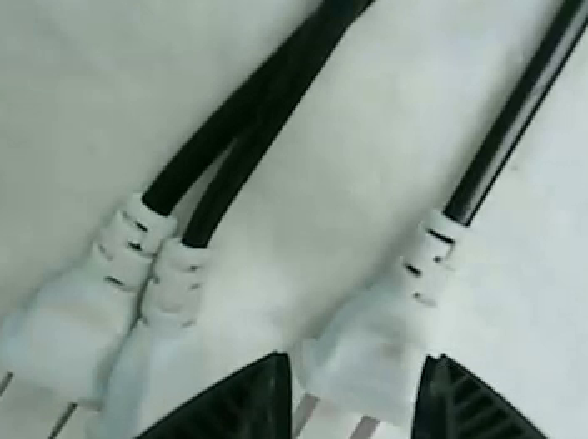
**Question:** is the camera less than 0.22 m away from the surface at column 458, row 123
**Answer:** yes

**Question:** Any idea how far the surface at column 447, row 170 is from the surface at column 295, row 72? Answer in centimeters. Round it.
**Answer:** approximately 3 cm

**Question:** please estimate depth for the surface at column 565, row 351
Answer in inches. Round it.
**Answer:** approximately 6 in

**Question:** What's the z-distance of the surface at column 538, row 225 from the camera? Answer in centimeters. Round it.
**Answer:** approximately 13 cm

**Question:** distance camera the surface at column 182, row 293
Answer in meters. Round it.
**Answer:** approximately 0.13 m

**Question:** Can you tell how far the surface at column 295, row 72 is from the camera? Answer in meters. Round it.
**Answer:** approximately 0.12 m

